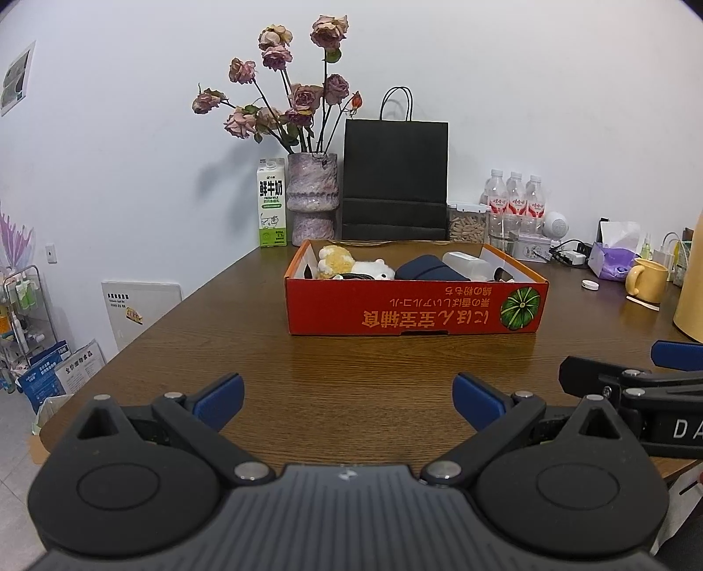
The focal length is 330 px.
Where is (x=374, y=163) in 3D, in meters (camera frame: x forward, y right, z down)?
(0.752, 0.062, -0.317)

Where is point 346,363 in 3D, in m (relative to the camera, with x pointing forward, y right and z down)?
(0.340, -0.003, 0.073)

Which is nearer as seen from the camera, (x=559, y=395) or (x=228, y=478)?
(x=228, y=478)

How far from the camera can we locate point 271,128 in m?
0.753

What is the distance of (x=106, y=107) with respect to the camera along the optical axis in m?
0.823

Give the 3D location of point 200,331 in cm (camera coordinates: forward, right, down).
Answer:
(39.8, -19.4, 4.9)

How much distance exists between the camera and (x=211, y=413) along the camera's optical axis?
11.0 centimetres

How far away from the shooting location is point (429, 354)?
0.355m

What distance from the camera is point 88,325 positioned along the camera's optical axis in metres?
1.167

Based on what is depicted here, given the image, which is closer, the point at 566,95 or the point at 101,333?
the point at 566,95

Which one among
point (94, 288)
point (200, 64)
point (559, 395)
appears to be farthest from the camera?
point (94, 288)

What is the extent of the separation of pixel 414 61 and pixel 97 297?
1473mm

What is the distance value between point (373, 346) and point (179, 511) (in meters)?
0.334

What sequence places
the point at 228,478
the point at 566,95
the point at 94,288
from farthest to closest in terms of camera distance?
the point at 94,288
the point at 566,95
the point at 228,478

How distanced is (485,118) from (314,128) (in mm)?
475

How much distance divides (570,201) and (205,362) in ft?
3.378

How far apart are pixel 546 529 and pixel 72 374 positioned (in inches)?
63.13

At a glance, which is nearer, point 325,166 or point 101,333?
point 325,166

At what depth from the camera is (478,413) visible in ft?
0.374

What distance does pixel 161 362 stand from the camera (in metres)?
0.325

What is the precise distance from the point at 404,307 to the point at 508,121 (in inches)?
29.27

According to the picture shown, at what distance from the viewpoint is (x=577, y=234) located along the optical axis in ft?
2.769

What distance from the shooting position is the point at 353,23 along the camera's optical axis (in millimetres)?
699
